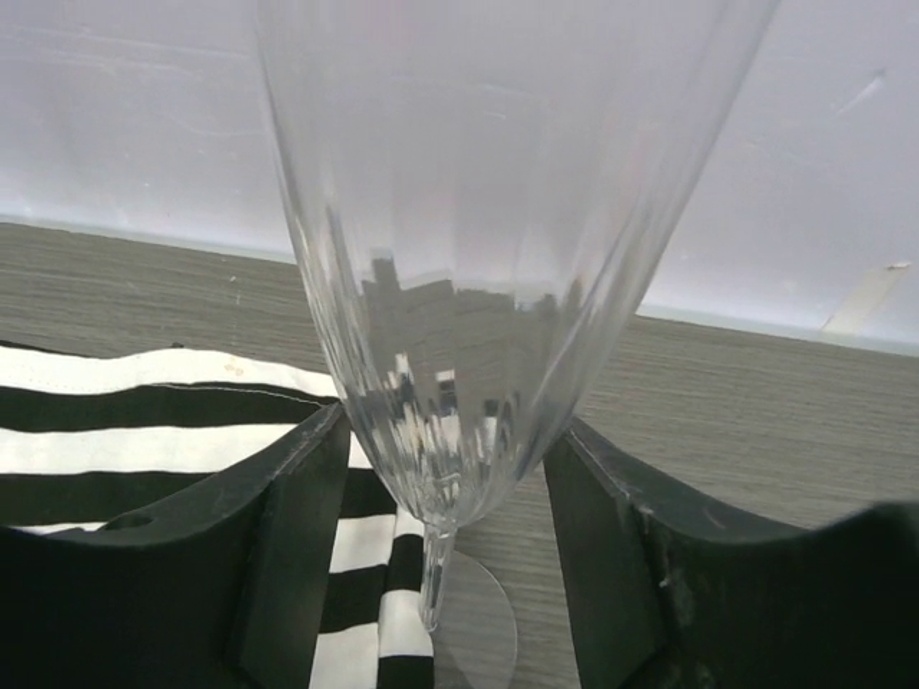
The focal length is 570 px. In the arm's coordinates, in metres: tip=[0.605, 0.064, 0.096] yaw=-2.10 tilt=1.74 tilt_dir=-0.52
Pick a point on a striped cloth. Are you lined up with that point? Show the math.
Striped cloth: pixel (104, 437)
Where the gripper would land, going straight down: (426, 542)
Gap right in the picture ≈ -0.123 m
Gap up in the picture ≈ 0.038 m
Picture right, in the arm's axes = (cos(yaw), sin(yaw)) = (cos(-2.10), sin(-2.10)) = (-0.505, -0.863)
Picture up, in the arm's axes = (-sin(yaw), cos(yaw)) = (0.863, -0.505)
Move = gap right * picture right + gap up * picture up = -0.123 * (-0.505, -0.863) + 0.038 * (0.863, -0.505) = (0.095, 0.087) m
New position = tip + move = (0.605, 0.064) + (0.095, 0.087) = (0.700, 0.151) m
Length of the move = sqrt(0.095^2 + 0.087^2) = 0.129 m
Lined up (within 0.02 m)? 0.129 >= 0.02, so no
